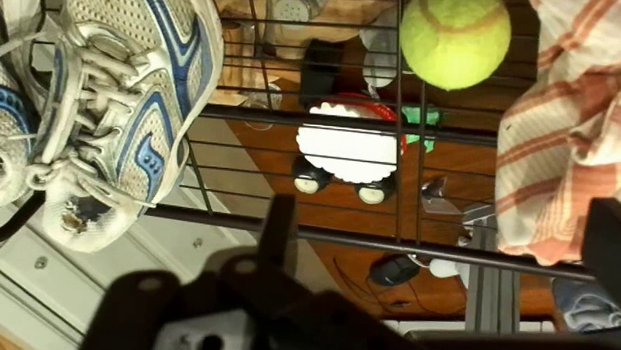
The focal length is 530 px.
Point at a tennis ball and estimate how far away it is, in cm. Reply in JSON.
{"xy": [454, 30], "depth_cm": 28.6}
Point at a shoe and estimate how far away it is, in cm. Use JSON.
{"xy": [140, 44], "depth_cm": 33.6}
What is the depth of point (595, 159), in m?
0.286
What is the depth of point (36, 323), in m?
1.520
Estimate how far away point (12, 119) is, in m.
0.393
